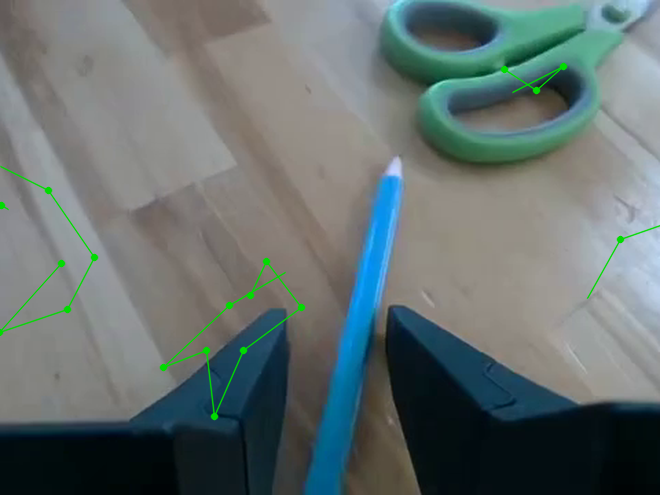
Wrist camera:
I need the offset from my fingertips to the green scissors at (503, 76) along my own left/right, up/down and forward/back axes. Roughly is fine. 0.06 m to the right / 0.06 m up / 0.06 m forward.
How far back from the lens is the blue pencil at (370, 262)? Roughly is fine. Approximately 0.11 m.
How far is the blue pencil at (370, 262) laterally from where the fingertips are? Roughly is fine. 0.01 m to the right.
